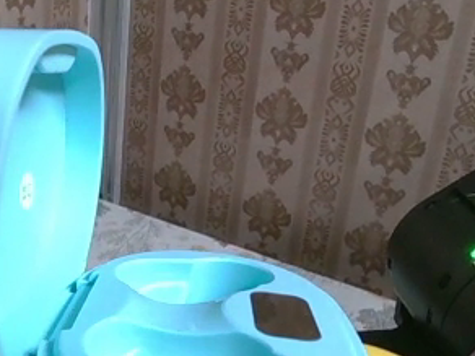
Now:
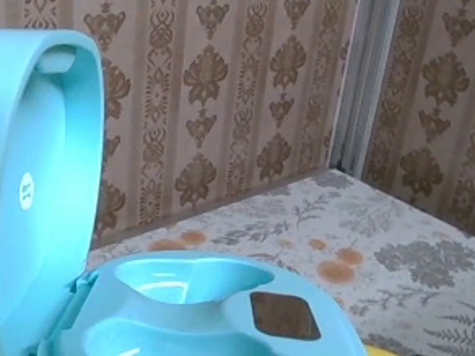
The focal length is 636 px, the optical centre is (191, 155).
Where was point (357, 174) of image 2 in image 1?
[114, 197]
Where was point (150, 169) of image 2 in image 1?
out of view
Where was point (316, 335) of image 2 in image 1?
on the gripper
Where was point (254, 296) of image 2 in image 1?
on the gripper
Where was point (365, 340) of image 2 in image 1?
out of view
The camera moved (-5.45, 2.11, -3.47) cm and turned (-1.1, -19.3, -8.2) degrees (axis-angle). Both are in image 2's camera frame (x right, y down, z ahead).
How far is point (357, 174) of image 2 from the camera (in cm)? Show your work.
In image 1: (114, 197)
Lens distortion: small
With the camera's turn undone = (114, 197) rotated by (1.1, 19.3, 8.2) degrees = (326, 189)
Shift in x = 326 − 357 = -31 px
Pixels from centre = 326 − 191 = 135 px
Depth = (focal length × move right − pixels from centre × move ahead) ÷ shift = (636 × (-5.45) − 135 × (-3.47)) ÷ (-31) = (-3466.2 − (-468.45)) ÷ (-31) = -2997.75 ÷ (-31) = 96.7 cm
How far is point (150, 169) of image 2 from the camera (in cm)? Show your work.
In image 1: out of view, so can't triangulate
Depth by eye ≈ 74.4 cm
